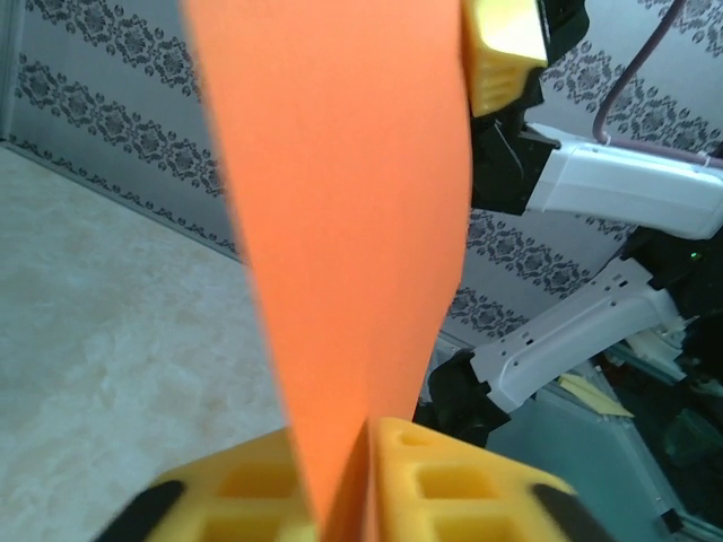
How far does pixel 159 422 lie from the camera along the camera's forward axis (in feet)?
1.398

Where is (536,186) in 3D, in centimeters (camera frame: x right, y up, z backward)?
(13.2, 6.4, -32.2)

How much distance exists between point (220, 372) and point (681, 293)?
18.53 inches

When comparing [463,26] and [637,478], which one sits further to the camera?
[637,478]

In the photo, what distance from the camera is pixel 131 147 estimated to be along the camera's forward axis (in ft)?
2.329

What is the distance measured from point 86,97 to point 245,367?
498 mm

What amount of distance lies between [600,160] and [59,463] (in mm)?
484

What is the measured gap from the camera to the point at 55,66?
65.9 centimetres

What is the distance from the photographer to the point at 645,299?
15.69 inches

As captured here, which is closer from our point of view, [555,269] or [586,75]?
[586,75]

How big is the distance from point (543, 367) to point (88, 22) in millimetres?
749

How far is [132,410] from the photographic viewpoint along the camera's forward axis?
422 mm

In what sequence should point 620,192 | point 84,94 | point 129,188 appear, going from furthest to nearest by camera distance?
point 129,188 → point 84,94 → point 620,192

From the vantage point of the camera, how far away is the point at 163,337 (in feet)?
1.671

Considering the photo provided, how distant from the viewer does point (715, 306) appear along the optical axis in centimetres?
38.7

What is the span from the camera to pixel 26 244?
515mm

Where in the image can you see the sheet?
[350,226]

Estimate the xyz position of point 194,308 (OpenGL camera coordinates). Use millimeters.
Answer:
(-204, -43, -569)
